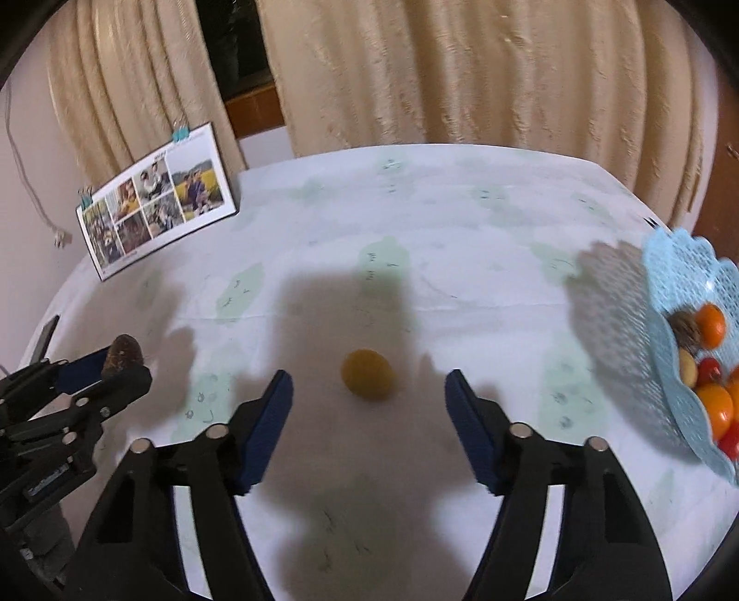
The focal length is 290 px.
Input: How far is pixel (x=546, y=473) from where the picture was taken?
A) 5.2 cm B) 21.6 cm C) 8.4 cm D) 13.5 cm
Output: A)
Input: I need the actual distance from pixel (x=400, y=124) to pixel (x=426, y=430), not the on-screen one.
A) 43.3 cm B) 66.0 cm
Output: B)
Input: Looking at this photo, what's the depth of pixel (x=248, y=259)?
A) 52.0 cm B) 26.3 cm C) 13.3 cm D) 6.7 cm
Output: B)
